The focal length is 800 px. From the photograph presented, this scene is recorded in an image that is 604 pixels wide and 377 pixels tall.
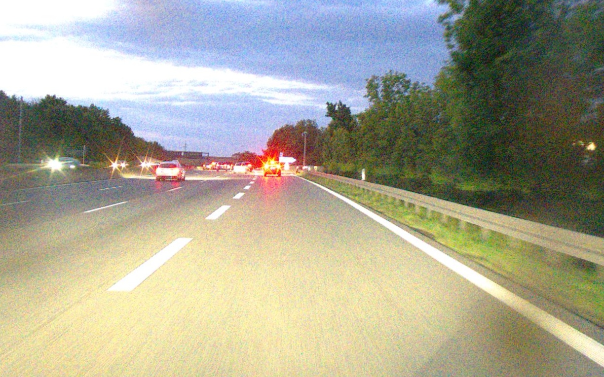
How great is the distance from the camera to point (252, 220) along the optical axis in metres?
21.3

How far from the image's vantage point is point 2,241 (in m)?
15.1

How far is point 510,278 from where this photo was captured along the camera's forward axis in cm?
1079

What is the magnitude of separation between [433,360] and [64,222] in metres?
15.1

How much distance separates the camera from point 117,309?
837 centimetres

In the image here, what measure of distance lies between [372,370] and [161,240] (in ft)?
33.4

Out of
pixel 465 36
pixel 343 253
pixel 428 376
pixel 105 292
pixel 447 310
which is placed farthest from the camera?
pixel 465 36

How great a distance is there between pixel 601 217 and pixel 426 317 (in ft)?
34.2

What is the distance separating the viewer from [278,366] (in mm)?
6013

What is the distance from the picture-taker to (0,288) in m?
9.69

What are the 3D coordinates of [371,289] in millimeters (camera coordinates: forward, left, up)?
(9879, -865, -1183)

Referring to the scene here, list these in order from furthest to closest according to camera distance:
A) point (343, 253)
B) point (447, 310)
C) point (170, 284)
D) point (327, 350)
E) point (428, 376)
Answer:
1. point (343, 253)
2. point (170, 284)
3. point (447, 310)
4. point (327, 350)
5. point (428, 376)

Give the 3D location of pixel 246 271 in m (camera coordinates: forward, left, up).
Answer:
(11.32, 0.78, -1.12)

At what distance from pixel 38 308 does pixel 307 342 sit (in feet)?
10.3

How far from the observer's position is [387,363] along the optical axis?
20.5 feet

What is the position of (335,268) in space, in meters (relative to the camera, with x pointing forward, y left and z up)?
(11.81, -0.50, -1.13)

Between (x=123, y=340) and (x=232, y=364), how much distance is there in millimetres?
1247

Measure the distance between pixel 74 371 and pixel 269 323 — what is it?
92.7 inches

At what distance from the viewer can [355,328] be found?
747 cm

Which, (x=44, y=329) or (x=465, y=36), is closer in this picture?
(x=44, y=329)

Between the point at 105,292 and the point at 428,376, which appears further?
the point at 105,292

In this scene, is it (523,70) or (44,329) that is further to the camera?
(523,70)

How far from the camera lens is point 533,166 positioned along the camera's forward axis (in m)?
27.5
